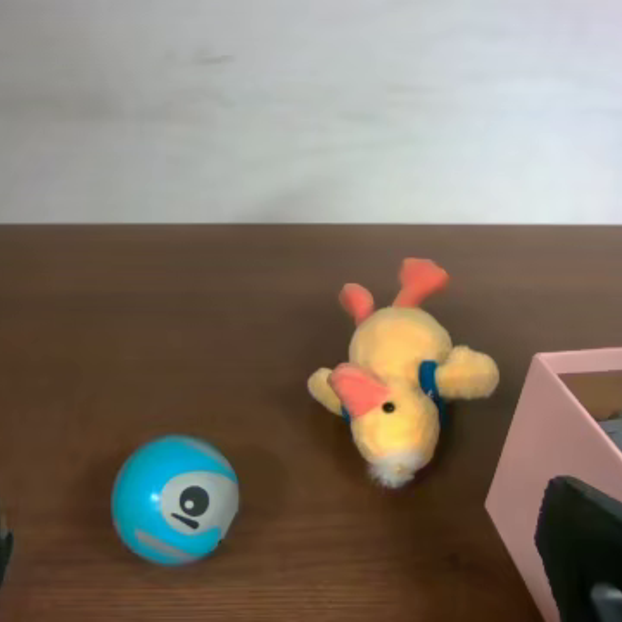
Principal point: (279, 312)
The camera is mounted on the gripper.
Give the position of the yellow plush duck in the camera frame (x right, y down, z forward), in cm.

7.3, 3.5, 32.7

Along the camera's axes (x right, y down, z forward), how many cm is the blue ball from the gripper's fingertips in x, in y, and in z? Make each value positive if it lies on that axis's positive side of the fingertips.

-4.3, 4.4, 14.5

